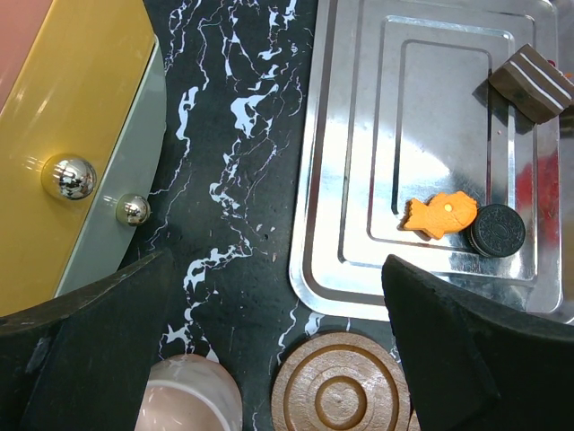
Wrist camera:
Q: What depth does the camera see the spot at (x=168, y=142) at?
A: around 311mm
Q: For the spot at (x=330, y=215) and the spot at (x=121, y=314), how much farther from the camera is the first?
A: around 200mm
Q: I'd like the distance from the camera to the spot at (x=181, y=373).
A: around 216mm
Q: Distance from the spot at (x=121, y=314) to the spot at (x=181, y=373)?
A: around 132mm
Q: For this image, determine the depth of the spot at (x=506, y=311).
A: around 86mm
